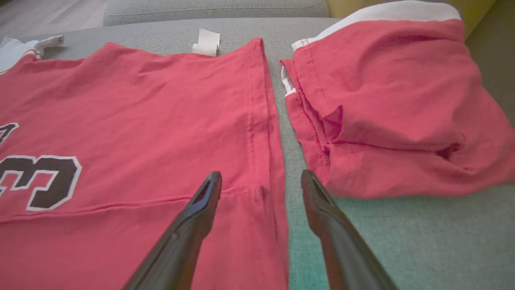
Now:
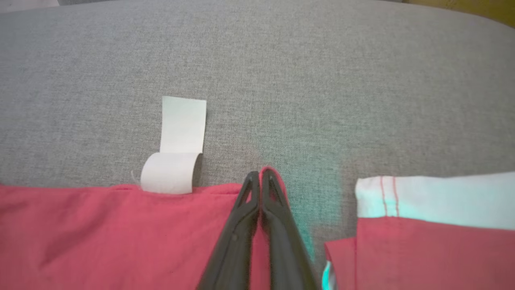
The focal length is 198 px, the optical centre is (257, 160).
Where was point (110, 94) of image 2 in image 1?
[166, 38]
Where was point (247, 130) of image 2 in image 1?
[240, 43]
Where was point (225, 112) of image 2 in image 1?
[229, 40]
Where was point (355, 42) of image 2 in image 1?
[292, 23]
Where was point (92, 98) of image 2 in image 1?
[156, 39]
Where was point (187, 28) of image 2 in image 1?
[205, 22]
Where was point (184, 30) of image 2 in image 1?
[203, 22]
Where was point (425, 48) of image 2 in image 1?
[327, 24]
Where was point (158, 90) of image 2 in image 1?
[193, 36]
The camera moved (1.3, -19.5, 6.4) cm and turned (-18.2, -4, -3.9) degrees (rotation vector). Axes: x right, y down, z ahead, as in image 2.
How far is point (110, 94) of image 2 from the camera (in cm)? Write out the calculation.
In image 1: (166, 38)
Lens distortion: small
Without the rotation = (166, 38) rotated by (18.2, 4, 3.9) degrees = (170, -76)
Parallax in y = -76 - 94 = -170 px
Pixels from centre = -76 - 160 = -236 px
Depth = (focal length · move down - pixels from centre · move ahead) / parallax = (198 · (-19.5) - (-236) · 6.4) / (-170) = (-3861 - (-1510.4)) / (-170) = -2350.6 / (-170) = 13.8 cm
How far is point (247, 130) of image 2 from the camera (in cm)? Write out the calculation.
In image 1: (240, 43)
Lens distortion: small
Without the rotation = (240, 43) rotated by (18.2, 4, 3.9) degrees = (264, -66)
Parallax in y = -66 - 130 = -196 px
Pixels from centre = -66 - 160 = -226 px
Depth = (focal length · move down - pixels from centre · move ahead) / parallax = (198 · (-19.5) - (-226) · 6.4) / (-196) = (-3861 - (-1446.4)) / (-196) = -2414.6 / (-196) = 12.3 cm
